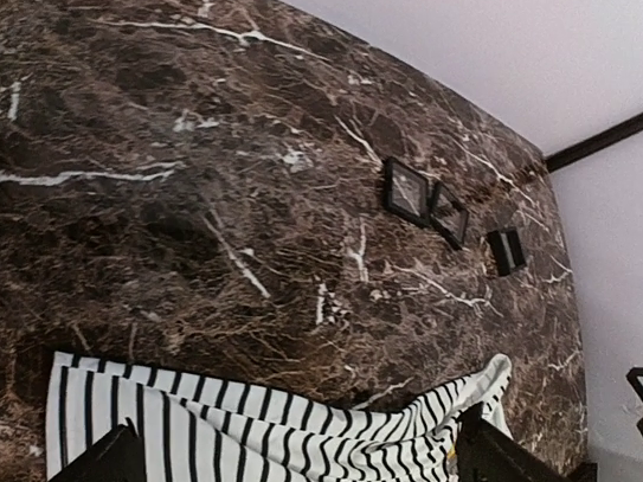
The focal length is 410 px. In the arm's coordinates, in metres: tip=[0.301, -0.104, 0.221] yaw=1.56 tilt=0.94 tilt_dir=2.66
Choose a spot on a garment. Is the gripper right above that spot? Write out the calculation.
Garment: pixel (239, 454)
Going straight down, the gripper lands at: (139, 411)
Offset right in the image ≈ 0.075 m
Offset up in the image ≈ -0.031 m
Image right, in the arm's axes = (cos(yaw), sin(yaw)) = (cos(1.56), sin(1.56)) = (0.011, 1.000)
Image up, in the arm's axes = (-sin(yaw), cos(yaw)) = (-1.000, 0.011)
Move = offset right × image right + offset up × image up = 0.075 × (0.011, 1.000) + (-0.031) × (-1.000, 0.011) = (0.032, 0.075) m
Goal = tip + move = (0.301, -0.104) + (0.032, 0.075) = (0.333, -0.029) m
Length of the move = √(0.032² + 0.075²) = 0.082 m
Lined up (within 0.02 m)? 0.082 ≥ 0.02, so no
